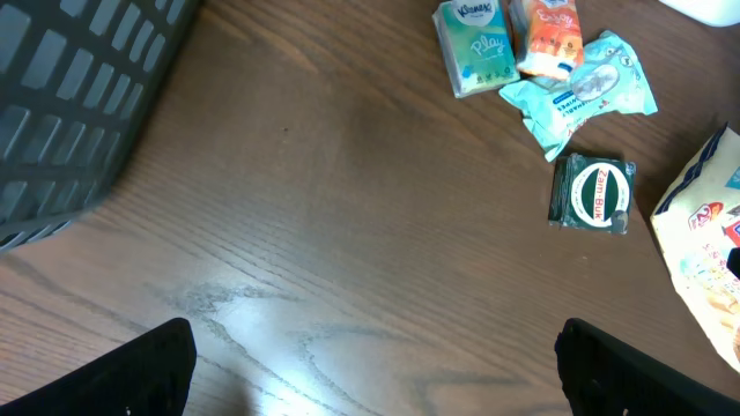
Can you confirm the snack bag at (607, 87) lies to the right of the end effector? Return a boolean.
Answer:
true
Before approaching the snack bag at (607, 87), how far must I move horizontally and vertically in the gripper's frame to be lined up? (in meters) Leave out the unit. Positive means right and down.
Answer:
[0.193, -0.027]
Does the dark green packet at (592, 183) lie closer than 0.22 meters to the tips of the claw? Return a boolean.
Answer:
false
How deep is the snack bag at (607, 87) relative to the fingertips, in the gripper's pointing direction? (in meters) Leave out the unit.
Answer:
0.248
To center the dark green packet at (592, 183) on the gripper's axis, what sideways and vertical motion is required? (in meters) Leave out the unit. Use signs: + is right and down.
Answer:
[0.190, 0.050]
